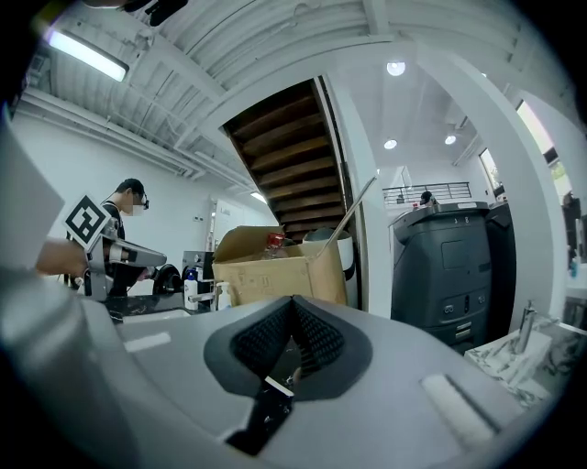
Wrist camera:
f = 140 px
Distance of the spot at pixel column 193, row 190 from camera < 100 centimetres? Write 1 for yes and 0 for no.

0

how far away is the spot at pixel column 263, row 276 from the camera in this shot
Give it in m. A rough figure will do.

0.44 metres, roughly.

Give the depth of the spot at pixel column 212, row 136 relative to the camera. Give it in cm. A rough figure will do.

147 centimetres or so.

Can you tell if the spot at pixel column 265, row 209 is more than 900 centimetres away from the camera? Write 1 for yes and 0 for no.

0

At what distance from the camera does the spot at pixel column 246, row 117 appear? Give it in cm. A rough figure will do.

Somewhere near 144 centimetres.

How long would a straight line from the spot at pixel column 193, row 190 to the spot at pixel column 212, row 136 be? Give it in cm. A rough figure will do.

Roughly 130 centimetres in a straight line.

